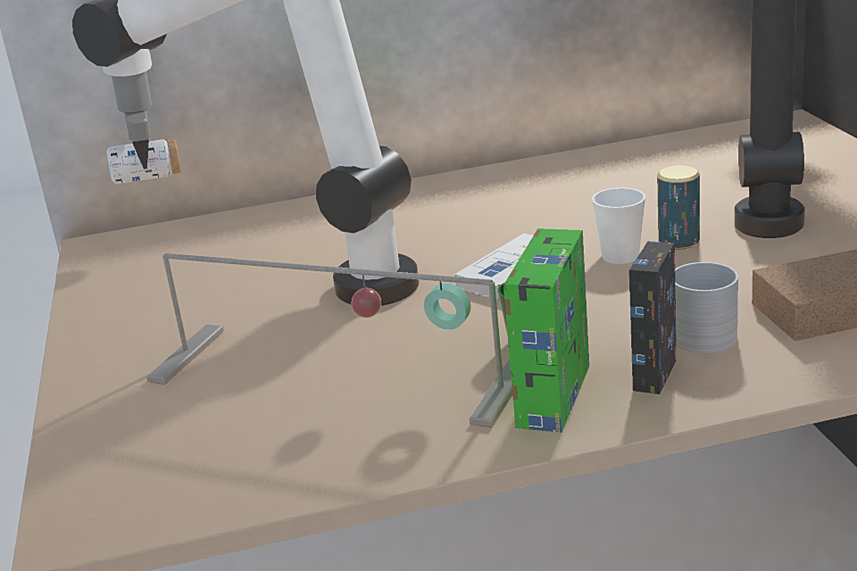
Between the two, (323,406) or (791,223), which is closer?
(323,406)

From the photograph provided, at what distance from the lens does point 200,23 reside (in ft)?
6.911

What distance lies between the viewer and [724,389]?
150.5cm

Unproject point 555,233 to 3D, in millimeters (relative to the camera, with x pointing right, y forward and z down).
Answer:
(162, 1503, -67)

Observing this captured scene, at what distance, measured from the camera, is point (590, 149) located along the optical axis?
2.360 m

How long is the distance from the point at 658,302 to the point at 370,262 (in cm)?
52.4

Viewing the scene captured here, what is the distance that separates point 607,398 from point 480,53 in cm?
94.6

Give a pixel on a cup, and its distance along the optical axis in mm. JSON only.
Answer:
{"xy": [619, 223], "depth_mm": 1829}

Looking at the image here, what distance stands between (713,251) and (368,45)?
0.756 metres

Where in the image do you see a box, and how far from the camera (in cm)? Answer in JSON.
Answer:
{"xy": [547, 328], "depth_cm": 139.3}

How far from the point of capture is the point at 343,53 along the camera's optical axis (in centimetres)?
170.6

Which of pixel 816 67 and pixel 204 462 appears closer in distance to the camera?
pixel 204 462

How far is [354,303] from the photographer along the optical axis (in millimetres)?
1552

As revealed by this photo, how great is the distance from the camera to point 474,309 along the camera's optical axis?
70.05 inches

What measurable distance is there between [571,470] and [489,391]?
6.91 inches

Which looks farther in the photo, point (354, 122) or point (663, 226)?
point (663, 226)

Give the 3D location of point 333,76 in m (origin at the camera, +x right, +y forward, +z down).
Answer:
(-0.138, 1.706, -0.303)

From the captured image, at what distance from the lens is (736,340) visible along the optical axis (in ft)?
5.271

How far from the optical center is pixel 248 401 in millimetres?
1601
